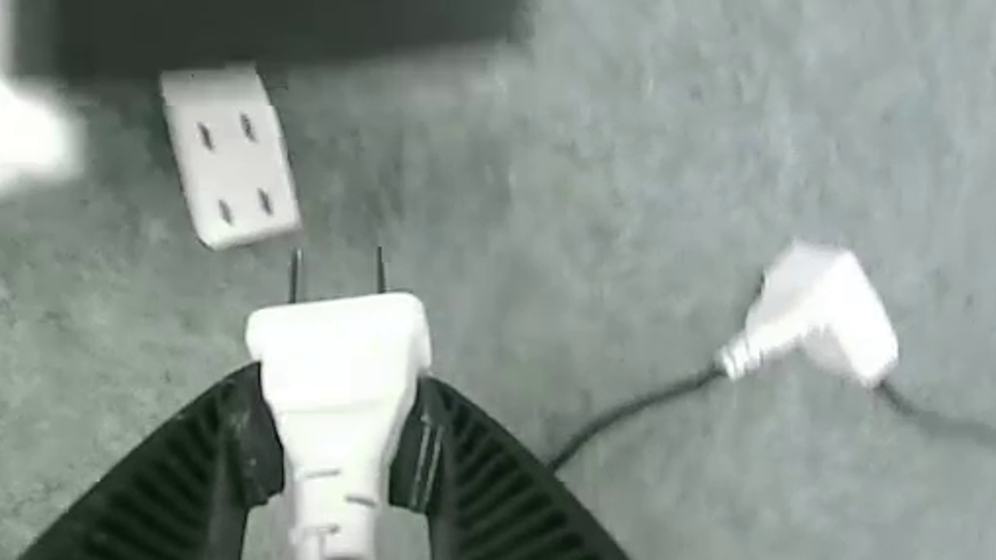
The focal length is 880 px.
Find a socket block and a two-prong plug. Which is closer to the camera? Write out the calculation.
Socket block: at (226, 157), depth: about 25.3 cm
Two-prong plug: at (337, 351), depth: about 12.8 cm
Compare the depths: 12.8 < 25.3
Answer: two-prong plug
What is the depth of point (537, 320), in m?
0.31
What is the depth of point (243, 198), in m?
0.26
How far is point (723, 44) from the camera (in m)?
0.31
